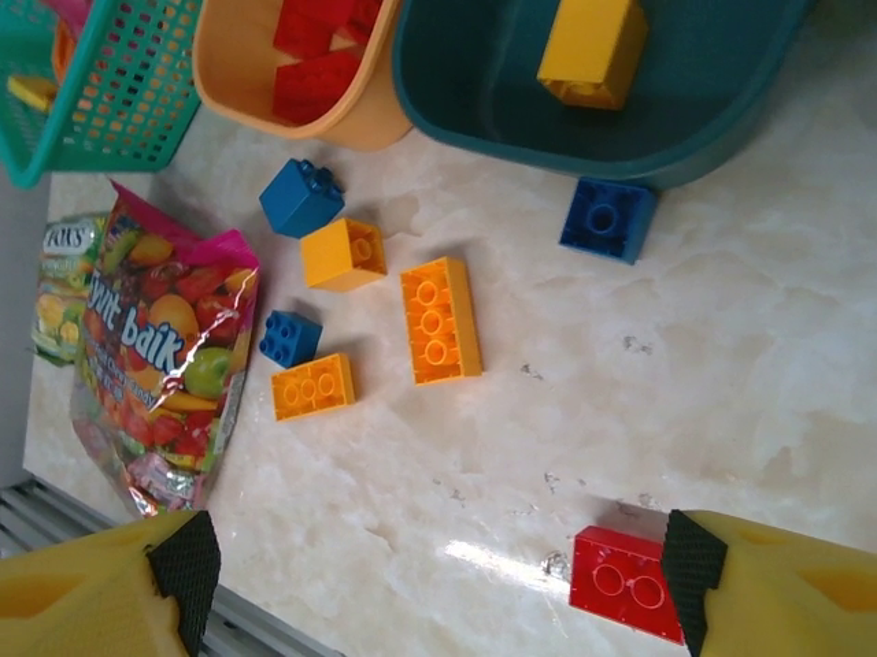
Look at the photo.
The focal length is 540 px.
Q1. If the camera were level and pointing due north, would the red lego at (620, 585) be toward the west or east?
A: west
B: east
A1. B

Q2. Which way would a fan aimed from the blue lego at (291, 338) at the small blue four-stud plastic brick at (610, 215) push the air, left or right as seen by the camera?
A: right
B: left
A2. A

Q3. If a pan meant to centre the small blue four-stud plastic brick at (610, 215) went the wrong way, which edge of the view would the small blue four-stud plastic brick at (610, 215) drift toward, left or right?
A: right
B: left
A3. A

Q4. If the image is revealed gradually from the bottom up, which of the red lego at (620, 585) or the blue lego at (291, 338) appears last?
A: the red lego
B: the blue lego
A4. B

Q5. Going from the top of the image toward the bottom, which do you get to later: the blue lego at (291, 338) or the red lego at (620, 585)?
A: the red lego
B: the blue lego
A5. A

Q6. Suppose the blue lego at (291, 338) gets towed away from the red lego at (620, 585). Which side of the blue lego at (291, 338) is at the front, left or right?
A: right
B: left
A6. B

